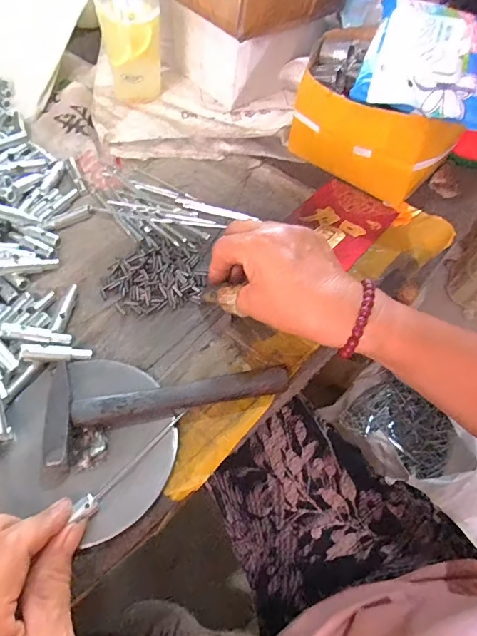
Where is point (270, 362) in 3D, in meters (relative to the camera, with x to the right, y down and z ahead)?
(0.026, 0.037, 0.341)

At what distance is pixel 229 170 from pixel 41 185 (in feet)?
0.651

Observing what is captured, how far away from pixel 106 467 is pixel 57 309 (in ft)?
0.470

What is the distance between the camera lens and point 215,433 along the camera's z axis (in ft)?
1.011

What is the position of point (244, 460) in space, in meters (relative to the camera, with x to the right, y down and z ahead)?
(0.006, 0.140, 0.406)

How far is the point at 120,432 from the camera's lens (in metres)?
0.297

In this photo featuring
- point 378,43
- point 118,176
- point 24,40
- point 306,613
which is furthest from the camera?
point 24,40

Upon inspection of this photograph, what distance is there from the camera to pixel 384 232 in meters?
0.427

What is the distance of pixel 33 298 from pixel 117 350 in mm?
92

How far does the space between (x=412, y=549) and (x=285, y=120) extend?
484 mm

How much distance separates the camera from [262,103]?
544mm

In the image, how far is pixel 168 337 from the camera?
353 millimetres

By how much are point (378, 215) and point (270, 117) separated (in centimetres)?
18.8

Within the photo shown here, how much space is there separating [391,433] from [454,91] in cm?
73.8

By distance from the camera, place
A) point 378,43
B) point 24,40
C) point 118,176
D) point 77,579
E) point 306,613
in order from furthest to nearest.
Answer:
point 24,40 → point 118,176 → point 378,43 → point 306,613 → point 77,579

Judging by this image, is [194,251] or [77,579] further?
[194,251]

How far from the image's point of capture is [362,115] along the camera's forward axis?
1.261 ft

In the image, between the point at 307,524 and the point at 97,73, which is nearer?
the point at 307,524

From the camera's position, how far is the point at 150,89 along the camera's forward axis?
0.537 metres

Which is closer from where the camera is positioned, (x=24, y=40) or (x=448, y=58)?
(x=448, y=58)

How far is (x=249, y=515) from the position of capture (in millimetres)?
420

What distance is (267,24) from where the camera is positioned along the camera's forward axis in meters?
0.437

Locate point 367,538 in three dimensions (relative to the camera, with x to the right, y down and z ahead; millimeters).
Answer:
(126, 215, 402)
